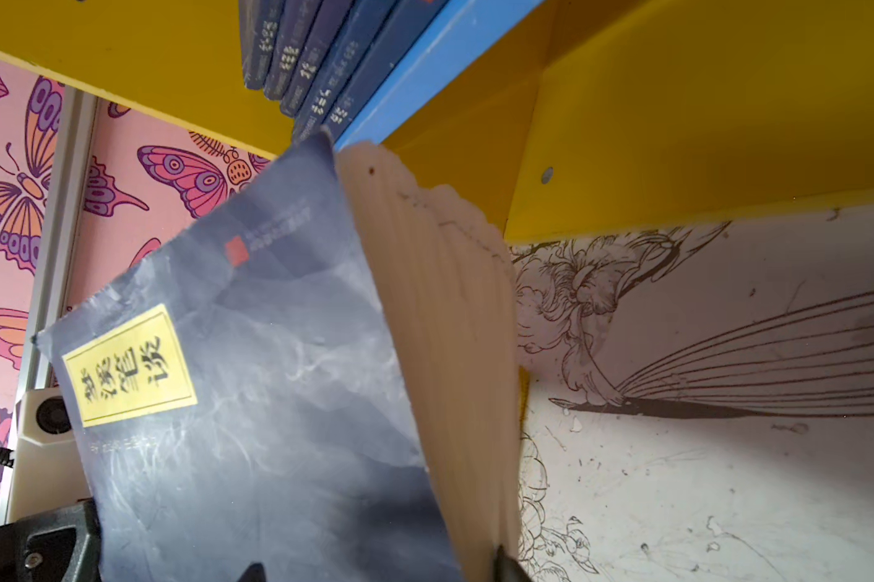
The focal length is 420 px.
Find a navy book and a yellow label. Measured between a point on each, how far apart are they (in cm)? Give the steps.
Navy book: at (263, 15), depth ≈ 14.7 cm
Yellow label: at (127, 370), depth ≈ 14.4 cm
Gap in the image plane ≈ 12.6 cm
Depth gap = 14.7 − 14.4 = 0.3 cm
Total distance = √(gap in the image plane² + depth gap²) = √(12.6² + 0.3²) = 12.6 cm
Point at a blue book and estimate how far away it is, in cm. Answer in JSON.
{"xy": [362, 15], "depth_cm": 11.9}
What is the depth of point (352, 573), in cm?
11.1
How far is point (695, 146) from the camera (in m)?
0.18
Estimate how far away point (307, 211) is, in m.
0.10
